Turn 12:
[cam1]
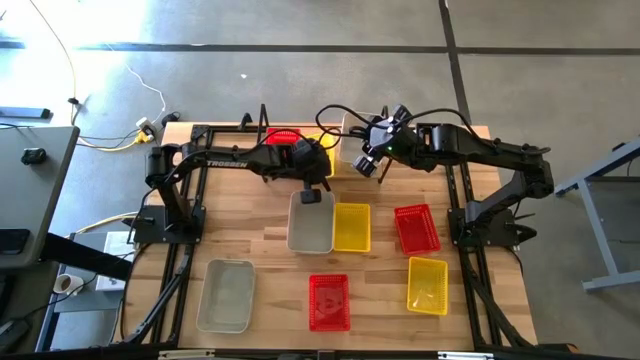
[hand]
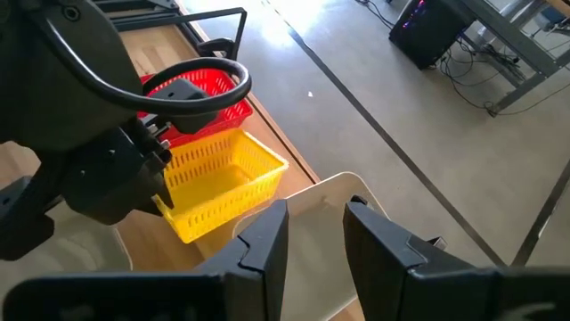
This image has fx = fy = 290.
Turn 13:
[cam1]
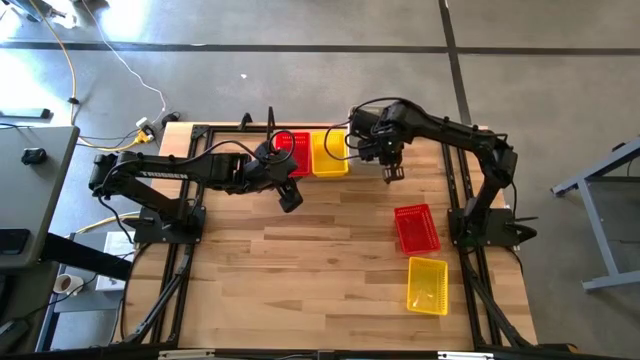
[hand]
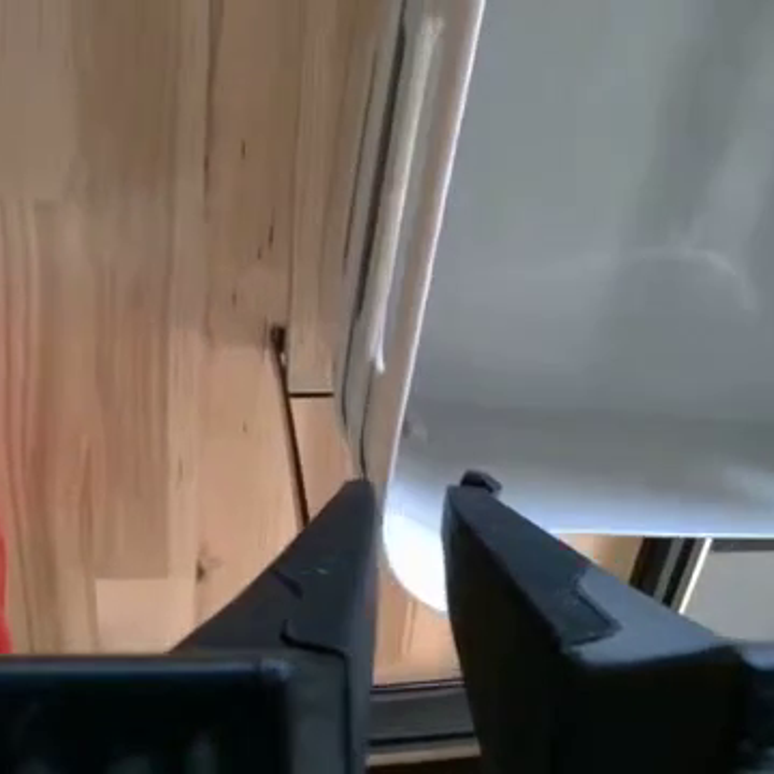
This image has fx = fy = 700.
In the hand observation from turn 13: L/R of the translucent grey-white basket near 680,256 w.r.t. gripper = right
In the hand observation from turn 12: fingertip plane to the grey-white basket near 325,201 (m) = 0.307
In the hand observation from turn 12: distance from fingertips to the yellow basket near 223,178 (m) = 0.358
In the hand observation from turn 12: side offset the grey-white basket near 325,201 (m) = right by 0.044
